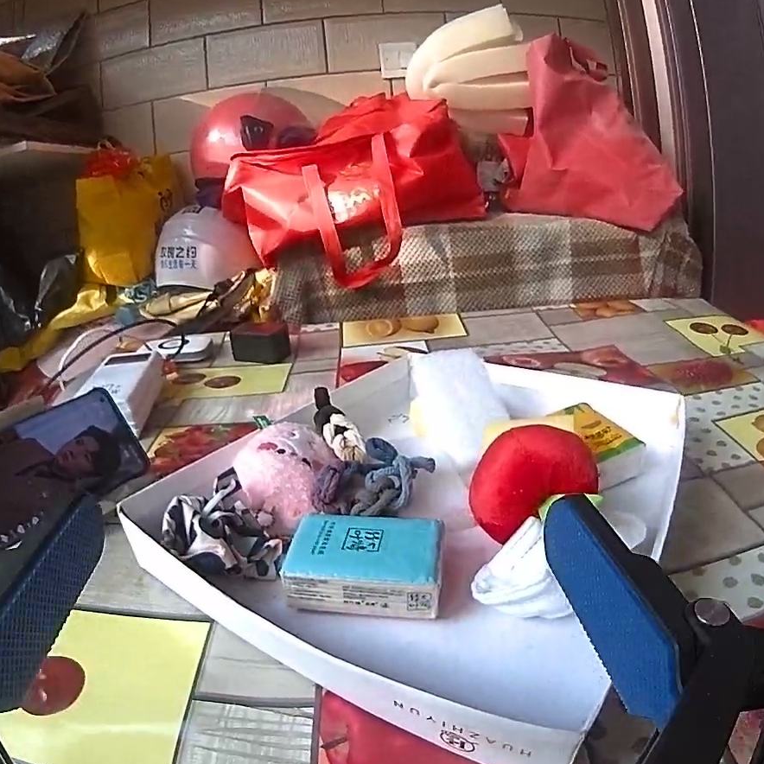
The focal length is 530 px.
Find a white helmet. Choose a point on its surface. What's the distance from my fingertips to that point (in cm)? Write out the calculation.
Where the fingertips would meet: pixel (322, 492), depth ≈ 13.1 cm
White helmet: pixel (202, 249), depth ≈ 93.3 cm
Forward = object depth - fingertip depth = 93.3 - 13.1 = 80.2 cm
Right of the fingertips ≈ -21.7 cm
Down from the fingertips ≈ -22.3 cm
Total distance = √(forward² + right² + down²) = √(80.2² + (-21.7)² + (-22.3)²) = 86.0 cm
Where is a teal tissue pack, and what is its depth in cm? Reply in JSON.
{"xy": [352, 565], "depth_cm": 22.6}
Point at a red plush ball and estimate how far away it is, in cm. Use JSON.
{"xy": [529, 464], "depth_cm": 23.4}
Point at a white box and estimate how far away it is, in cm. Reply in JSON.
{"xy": [505, 690], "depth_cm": 17.5}
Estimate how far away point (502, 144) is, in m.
0.883
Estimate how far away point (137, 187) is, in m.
0.936
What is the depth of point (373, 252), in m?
0.817
